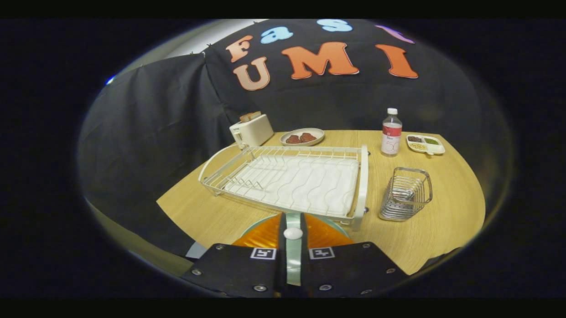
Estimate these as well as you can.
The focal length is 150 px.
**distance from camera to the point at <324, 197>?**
roughly 31.4 centimetres

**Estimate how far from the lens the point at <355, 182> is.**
roughly 32.9 centimetres

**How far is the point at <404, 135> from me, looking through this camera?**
roughly 47.1 centimetres

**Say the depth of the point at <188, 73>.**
roughly 71.1 centimetres

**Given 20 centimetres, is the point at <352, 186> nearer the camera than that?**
no

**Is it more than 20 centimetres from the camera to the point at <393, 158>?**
yes

